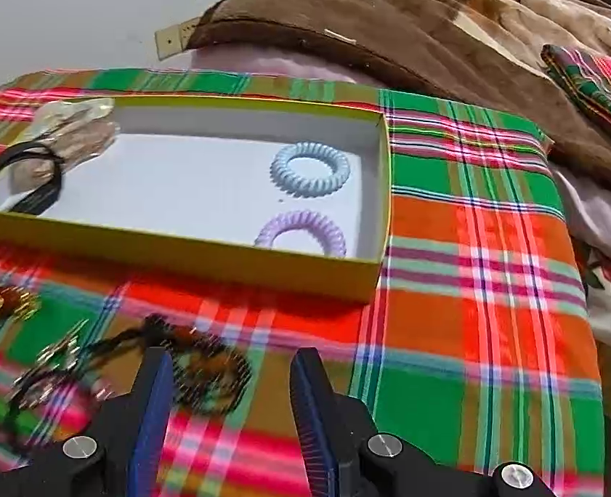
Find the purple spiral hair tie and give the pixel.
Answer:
(301, 230)

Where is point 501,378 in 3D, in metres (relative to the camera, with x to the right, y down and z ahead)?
(0.102, 0.064, 0.206)

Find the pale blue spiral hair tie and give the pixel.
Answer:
(311, 168)

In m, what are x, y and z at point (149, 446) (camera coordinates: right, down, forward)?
(-0.030, 0.041, 0.081)

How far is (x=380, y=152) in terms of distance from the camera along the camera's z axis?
0.311 m

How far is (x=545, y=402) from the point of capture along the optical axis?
196 mm

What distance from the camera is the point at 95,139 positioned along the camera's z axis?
315mm

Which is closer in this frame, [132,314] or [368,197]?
[132,314]

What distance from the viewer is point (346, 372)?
208mm

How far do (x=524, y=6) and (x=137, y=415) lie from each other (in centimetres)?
107.0

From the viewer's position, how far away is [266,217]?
0.279 meters

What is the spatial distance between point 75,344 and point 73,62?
100.3cm

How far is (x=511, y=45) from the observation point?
0.629 m

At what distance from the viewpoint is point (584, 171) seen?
0.410 m

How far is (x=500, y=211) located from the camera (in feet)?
0.963

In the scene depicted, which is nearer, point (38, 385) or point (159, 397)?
point (159, 397)

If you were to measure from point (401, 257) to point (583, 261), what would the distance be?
0.985ft

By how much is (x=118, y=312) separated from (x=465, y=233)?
21.5cm

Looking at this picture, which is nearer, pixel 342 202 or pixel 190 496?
pixel 190 496
